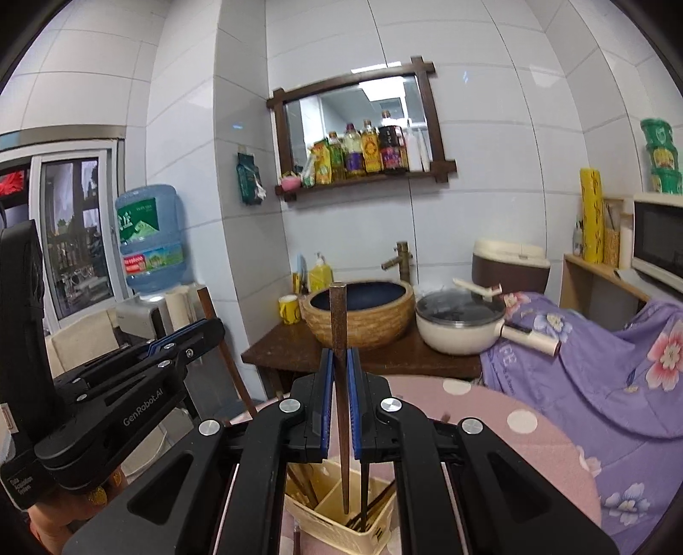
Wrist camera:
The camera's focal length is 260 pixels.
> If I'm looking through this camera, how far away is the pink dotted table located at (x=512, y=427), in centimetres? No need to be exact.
approximately 39 cm
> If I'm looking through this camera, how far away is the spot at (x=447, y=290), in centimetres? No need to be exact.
approximately 85 cm
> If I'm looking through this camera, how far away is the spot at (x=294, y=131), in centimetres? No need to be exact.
approximately 108 cm
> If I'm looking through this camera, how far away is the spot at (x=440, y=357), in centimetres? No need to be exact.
approximately 70 cm
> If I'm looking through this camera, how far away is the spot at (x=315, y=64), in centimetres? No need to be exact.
approximately 92 cm
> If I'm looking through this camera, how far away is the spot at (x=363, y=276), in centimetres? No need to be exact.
approximately 116 cm
